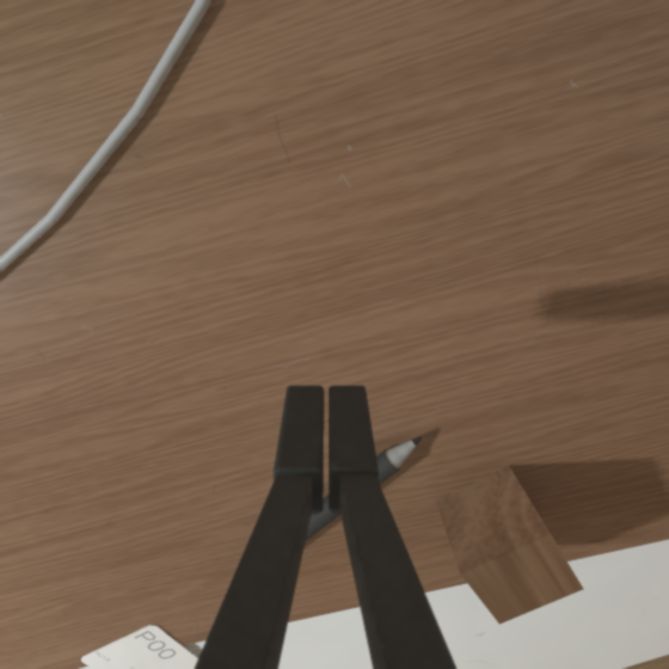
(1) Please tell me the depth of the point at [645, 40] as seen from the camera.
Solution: 127 millimeters
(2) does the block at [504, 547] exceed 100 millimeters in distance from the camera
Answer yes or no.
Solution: Yes
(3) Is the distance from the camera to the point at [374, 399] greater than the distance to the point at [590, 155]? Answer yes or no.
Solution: Yes
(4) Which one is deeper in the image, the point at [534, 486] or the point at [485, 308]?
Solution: The point at [534, 486]
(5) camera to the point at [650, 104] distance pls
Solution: 134 millimeters
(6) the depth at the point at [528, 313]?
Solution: 162 millimeters
